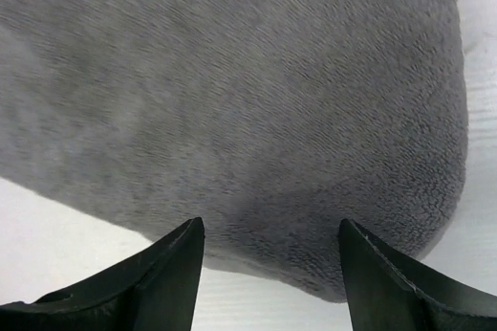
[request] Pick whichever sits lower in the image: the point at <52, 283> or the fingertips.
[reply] the point at <52, 283>
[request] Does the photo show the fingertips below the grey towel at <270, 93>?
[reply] yes
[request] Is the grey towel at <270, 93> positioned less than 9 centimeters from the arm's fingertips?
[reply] yes
